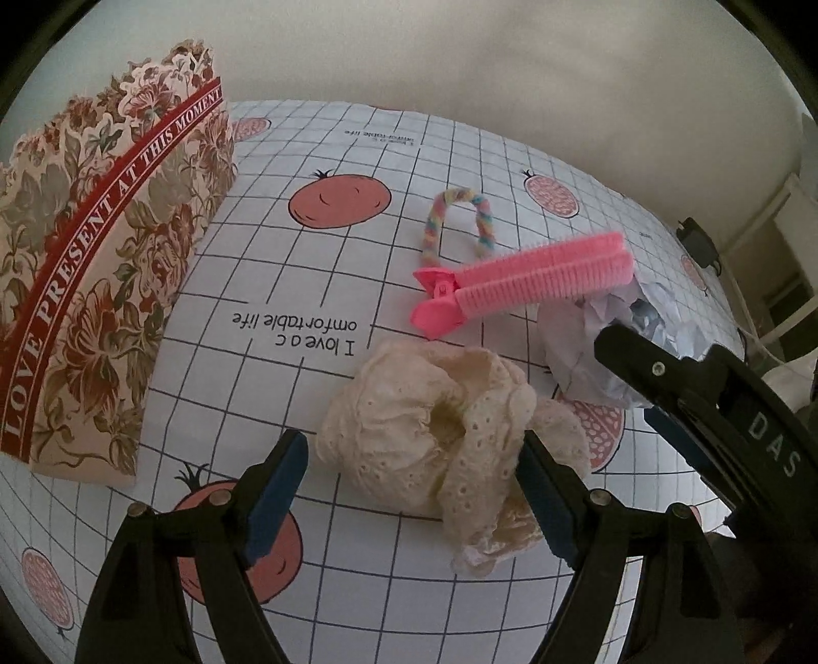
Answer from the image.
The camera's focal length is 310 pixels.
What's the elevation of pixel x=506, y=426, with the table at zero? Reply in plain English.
Its height is 1.9 inches.
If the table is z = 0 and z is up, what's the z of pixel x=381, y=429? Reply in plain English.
It's 1.4 inches up.
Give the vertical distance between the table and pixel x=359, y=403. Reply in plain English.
It's 1.3 inches up.
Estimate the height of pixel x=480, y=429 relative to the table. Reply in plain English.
Its height is 1.9 inches.
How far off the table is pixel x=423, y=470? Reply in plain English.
Its height is 1.4 inches.
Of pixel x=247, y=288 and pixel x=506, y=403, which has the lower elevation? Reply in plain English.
It's pixel x=247, y=288.
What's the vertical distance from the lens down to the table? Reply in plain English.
It's 5.5 inches up.
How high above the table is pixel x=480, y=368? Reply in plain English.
Its height is 1.5 inches.
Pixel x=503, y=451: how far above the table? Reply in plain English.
It's 1.8 inches up.
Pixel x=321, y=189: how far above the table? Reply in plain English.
Its height is 0.0 inches.
